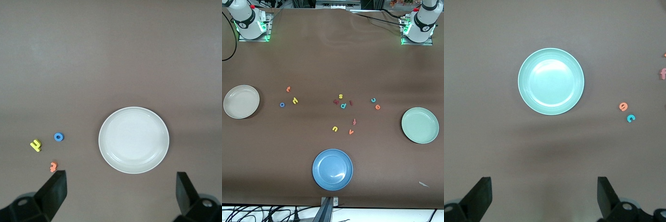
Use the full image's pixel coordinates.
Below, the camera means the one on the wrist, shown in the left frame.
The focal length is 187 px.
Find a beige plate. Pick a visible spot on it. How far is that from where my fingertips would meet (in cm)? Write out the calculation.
Where the fingertips would meet: at (122, 175), depth ≈ 16.4 cm
Beige plate: at (134, 140), depth ≈ 54.4 cm
Ahead = object depth - fingertip depth = 54.4 - 16.4 = 38.0 cm
Right of the fingertips ≈ 0.8 cm
Down from the fingertips ≈ 3.6 cm
Distance = √(ahead² + right² + down²) = √(38.0² + 0.8² + 3.6²) = 38.2 cm
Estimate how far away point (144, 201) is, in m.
0.585
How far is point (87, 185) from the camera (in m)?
0.576
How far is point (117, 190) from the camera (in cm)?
57.8
